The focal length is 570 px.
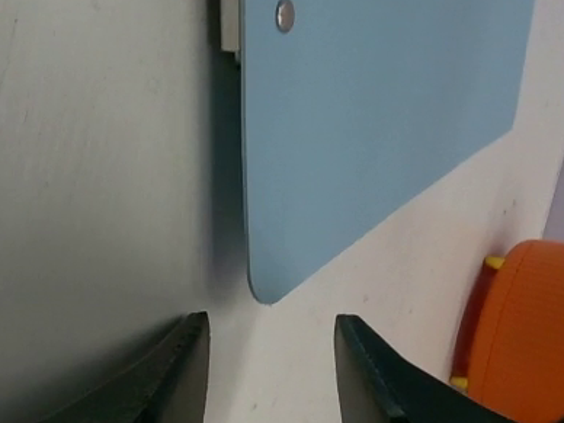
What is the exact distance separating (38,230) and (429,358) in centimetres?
29.2

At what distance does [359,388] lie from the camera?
10.2 centimetres

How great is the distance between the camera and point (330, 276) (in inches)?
8.33

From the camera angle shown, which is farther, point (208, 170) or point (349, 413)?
point (208, 170)

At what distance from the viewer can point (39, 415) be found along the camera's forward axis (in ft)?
0.375

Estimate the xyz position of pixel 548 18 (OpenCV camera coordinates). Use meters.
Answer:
(0.189, -0.136, 0.409)

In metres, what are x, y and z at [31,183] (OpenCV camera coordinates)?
(-0.045, -0.005, 0.103)

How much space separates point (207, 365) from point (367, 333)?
0.136ft

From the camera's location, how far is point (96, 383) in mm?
125

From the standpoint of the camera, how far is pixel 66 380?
0.387ft

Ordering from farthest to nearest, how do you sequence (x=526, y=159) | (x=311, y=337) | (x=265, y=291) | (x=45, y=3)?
(x=526, y=159)
(x=311, y=337)
(x=265, y=291)
(x=45, y=3)

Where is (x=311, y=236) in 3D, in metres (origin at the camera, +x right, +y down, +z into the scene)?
(0.009, 0.008, 0.176)

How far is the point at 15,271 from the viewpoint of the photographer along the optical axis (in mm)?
103

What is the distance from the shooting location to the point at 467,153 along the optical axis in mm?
308

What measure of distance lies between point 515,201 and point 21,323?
1.386 feet

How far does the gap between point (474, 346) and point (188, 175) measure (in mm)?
311

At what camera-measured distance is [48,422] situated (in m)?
0.078

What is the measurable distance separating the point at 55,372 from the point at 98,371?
11 mm

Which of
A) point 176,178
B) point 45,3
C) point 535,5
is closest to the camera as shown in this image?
point 45,3

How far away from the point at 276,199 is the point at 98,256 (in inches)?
2.09

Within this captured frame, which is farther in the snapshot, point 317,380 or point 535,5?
point 535,5

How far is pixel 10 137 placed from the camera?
0.098 m

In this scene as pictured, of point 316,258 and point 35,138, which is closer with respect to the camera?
point 35,138
